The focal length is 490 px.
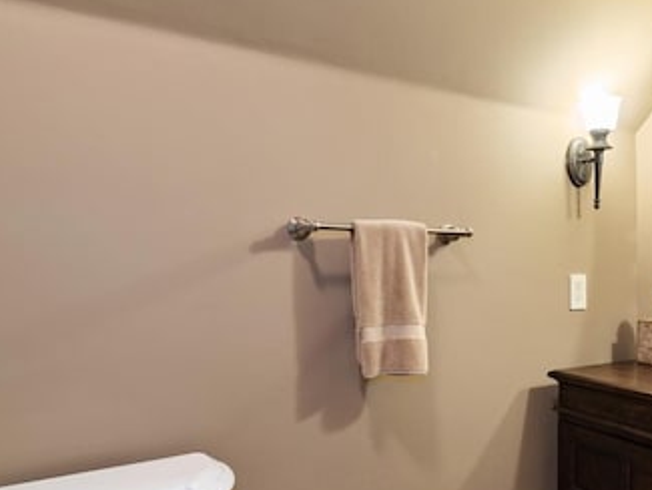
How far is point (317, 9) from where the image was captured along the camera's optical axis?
1.28 metres

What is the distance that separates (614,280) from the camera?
1.75m

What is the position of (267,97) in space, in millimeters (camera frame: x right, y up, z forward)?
(-139, 377, 1311)

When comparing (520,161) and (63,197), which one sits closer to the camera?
(63,197)

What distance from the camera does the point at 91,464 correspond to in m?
1.11

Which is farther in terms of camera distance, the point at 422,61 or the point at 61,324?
the point at 422,61

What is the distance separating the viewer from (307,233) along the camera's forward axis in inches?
51.3

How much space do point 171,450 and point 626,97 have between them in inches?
72.2

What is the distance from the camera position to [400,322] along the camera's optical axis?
4.22ft

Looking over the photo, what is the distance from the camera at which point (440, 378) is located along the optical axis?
1467 mm

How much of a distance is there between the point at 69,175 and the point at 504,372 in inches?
53.0

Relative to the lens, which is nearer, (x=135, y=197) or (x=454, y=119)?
(x=135, y=197)

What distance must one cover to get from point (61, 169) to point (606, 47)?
1.61 meters

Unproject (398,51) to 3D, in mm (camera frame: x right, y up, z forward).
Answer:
(214, 543, 1399)

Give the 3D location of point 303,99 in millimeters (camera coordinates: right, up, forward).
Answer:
(-48, 386, 1347)

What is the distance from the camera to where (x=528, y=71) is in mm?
1535

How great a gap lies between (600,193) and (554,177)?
0.76 ft

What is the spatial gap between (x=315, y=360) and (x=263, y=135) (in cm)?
61

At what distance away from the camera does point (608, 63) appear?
1580mm

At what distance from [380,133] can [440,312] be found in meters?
0.57

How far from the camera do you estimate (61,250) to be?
1119mm
